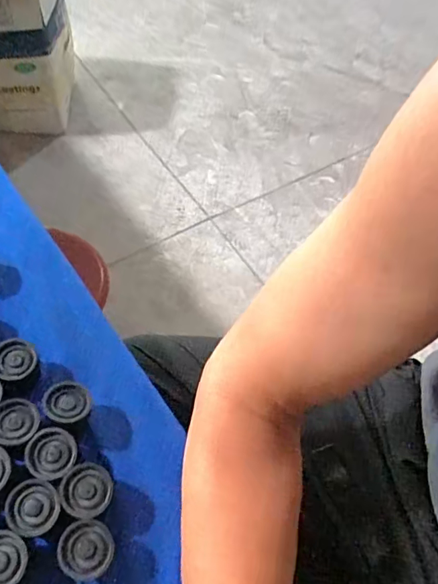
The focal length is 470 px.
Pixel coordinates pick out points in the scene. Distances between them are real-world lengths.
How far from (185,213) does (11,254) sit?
3.112 ft

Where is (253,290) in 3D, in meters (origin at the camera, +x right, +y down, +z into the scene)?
(0.089, -0.003, 1.279)

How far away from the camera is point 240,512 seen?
292 millimetres

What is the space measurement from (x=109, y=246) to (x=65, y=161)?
25.7cm

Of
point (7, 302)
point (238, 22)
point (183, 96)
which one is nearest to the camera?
point (7, 302)

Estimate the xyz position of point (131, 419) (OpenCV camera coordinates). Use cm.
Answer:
(-7.1, 10.3, 37.3)

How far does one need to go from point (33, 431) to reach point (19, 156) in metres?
1.283

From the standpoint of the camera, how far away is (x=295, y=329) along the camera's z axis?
0.905 feet

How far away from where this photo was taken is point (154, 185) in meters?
1.381

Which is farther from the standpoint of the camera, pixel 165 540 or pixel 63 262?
pixel 63 262

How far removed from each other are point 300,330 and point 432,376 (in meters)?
0.116

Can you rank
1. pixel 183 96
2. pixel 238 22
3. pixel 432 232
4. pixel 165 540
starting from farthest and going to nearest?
pixel 238 22
pixel 183 96
pixel 165 540
pixel 432 232

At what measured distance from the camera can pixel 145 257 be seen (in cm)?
126.0

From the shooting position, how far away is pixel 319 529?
1.464ft

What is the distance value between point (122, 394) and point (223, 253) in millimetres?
938

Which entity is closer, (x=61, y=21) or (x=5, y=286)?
(x=5, y=286)

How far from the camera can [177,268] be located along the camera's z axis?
4.157 feet

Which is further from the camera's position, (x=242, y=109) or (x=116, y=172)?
(x=242, y=109)

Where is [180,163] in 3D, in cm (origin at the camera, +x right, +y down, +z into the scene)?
(-12.2, -39.5, 146.2)

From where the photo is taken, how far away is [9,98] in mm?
1234

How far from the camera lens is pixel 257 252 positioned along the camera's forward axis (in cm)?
133.5

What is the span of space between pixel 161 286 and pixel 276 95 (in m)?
0.838

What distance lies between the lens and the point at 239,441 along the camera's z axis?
305 mm
